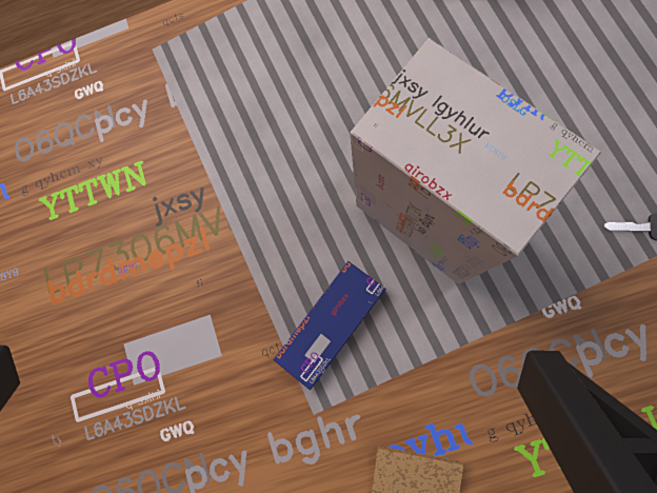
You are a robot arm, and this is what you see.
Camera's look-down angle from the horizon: 80°
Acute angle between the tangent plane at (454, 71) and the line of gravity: 90°
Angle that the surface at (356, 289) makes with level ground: 0°
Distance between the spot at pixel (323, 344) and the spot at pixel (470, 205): 0.17 metres
